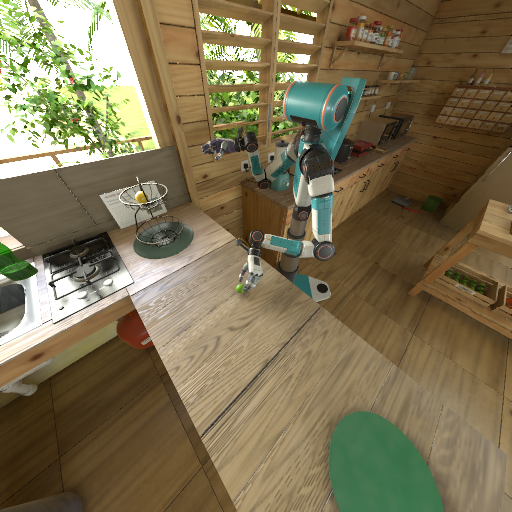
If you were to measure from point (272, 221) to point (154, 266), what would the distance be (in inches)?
39.56

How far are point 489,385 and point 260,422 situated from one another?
2.007 metres

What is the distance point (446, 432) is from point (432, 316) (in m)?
1.670

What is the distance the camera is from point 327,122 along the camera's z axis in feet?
2.153

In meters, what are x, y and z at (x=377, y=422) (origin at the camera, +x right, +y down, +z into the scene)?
(0.358, 0.491, 0.529)

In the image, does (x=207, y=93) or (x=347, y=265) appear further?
(x=347, y=265)

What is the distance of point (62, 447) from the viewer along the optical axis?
1090 mm

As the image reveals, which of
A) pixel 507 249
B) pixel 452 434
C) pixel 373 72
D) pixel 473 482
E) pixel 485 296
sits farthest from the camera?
pixel 373 72

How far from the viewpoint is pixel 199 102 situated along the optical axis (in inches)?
42.87

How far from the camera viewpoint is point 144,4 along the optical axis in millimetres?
731

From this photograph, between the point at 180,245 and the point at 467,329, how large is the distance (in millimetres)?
2577

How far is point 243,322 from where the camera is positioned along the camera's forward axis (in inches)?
29.09

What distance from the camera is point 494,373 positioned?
1419 mm

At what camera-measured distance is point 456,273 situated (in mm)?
1779

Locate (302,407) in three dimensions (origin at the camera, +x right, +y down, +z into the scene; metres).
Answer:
(0.145, 0.471, 0.558)

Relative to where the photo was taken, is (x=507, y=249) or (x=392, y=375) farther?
(x=507, y=249)

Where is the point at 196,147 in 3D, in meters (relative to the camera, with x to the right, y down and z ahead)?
(-0.404, -0.737, 1.219)

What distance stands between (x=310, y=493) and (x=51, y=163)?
25.346ft

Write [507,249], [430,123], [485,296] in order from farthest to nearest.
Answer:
[430,123] > [485,296] > [507,249]

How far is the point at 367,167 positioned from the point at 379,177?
814 mm

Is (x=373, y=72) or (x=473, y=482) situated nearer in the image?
(x=473, y=482)

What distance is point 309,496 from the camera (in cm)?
44.3

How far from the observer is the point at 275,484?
1.490ft
